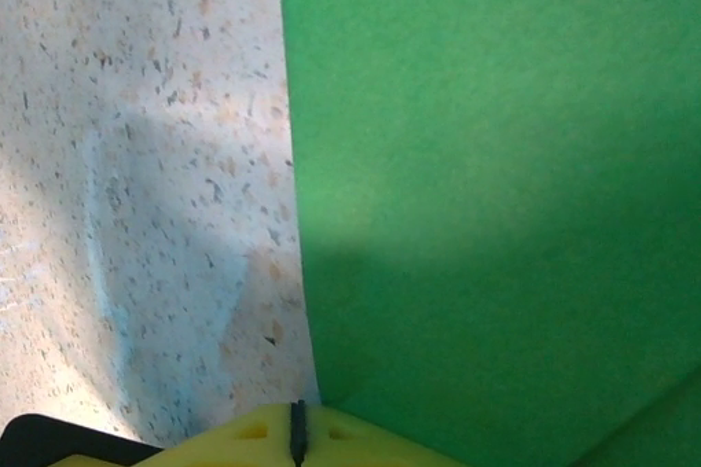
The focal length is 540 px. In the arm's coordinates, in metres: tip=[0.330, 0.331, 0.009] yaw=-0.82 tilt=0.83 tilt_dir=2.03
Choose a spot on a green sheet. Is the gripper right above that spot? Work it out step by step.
Green sheet: at (509, 66)
Spot straight below the gripper: (306, 430)
Error right in the image ≈ 0.033 m
Error up in the image ≈ 0.060 m
Image right, in the arm's axes = (cos(yaw), sin(yaw)) = (cos(-0.82), sin(-0.82)) = (0.682, -0.731)
Image up, in the arm's axes = (-sin(yaw), cos(yaw)) = (0.731, 0.682)
Move = error right × image right + error up × image up = 0.033 × (0.682, -0.731) + 0.060 × (0.731, 0.682) = (0.066, 0.017) m
Target = tip + move = (0.330, 0.331) + (0.066, 0.017) = (0.396, 0.348) m
Length of the move = √(0.066² + 0.017²) = 0.068 m
Lined up (within 0.02 m)? 0.068 ≥ 0.02, so no
